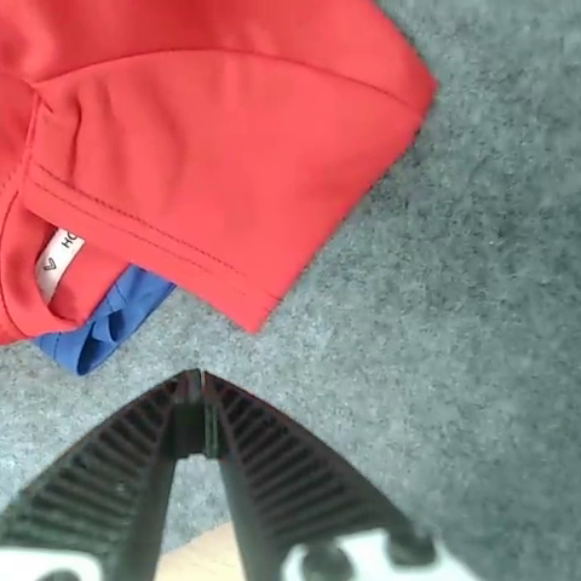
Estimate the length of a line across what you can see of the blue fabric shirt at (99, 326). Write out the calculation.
Physical size ≈ 5.3 cm
Opposite edges: (56, 360), (162, 279)
Size in pixels = √((162 − 56)² + (360 − 279)²) = 133 px
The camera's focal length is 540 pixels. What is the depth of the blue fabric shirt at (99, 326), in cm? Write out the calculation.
Depth = focal length × physical size / size in pixels = 540 × 5.3 / 133 = 21.5 cm
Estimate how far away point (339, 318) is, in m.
0.22
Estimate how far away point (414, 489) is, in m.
0.22
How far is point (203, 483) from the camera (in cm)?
23.0
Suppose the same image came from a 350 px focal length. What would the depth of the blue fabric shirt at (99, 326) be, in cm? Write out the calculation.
Depth = focal length × physical size / size in pixels = 350 × 5.3 / 133 = 13.9 cm
